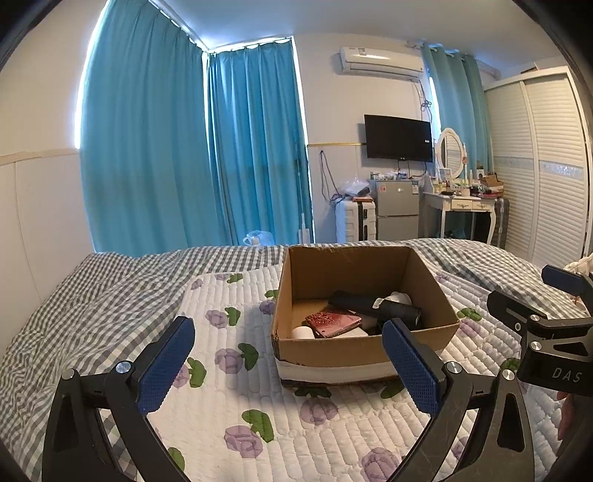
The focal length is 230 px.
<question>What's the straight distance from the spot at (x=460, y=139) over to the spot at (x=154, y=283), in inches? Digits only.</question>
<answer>105.8</answer>
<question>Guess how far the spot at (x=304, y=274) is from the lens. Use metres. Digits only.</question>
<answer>0.381</answer>
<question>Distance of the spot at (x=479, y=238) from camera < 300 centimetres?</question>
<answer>yep</answer>
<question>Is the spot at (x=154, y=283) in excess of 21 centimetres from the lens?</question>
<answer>yep</answer>
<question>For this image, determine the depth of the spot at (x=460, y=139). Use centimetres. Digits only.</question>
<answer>162.4</answer>
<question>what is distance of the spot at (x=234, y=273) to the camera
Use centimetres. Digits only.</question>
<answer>50.2</answer>
